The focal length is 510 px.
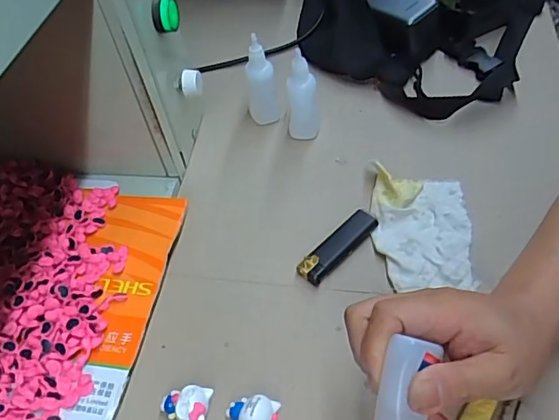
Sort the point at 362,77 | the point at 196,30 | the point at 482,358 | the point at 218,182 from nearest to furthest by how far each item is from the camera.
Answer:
the point at 482,358 < the point at 218,182 < the point at 362,77 < the point at 196,30

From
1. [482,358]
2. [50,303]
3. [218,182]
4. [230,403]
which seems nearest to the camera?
[482,358]

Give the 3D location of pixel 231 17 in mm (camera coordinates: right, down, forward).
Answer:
(-67, -267, 711)

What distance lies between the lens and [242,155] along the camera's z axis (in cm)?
53.6

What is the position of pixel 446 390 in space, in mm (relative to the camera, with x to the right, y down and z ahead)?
(79, 86, 244)

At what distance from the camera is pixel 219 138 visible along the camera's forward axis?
1.784 feet

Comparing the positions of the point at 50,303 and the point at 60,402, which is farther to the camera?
the point at 50,303

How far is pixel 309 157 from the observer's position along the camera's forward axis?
530 mm

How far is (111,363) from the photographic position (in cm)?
37.1

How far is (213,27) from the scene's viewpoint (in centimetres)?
69.5

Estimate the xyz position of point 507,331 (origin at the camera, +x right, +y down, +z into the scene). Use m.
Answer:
(0.119, 0.063, 0.269)

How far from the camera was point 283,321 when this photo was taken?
1.313 feet

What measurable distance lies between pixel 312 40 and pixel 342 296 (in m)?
0.360

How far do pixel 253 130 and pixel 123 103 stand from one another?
0.166m

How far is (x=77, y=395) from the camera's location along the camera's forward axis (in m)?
0.356

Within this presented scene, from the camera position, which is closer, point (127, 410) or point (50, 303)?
point (127, 410)

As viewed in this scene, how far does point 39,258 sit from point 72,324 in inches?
3.09

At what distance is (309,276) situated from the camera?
16.20 inches

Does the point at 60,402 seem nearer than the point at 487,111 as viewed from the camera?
Yes

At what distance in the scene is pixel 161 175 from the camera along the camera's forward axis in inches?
19.34

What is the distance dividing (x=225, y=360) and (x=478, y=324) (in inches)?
7.51

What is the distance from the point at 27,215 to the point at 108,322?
0.458ft

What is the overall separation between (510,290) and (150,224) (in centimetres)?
28.9
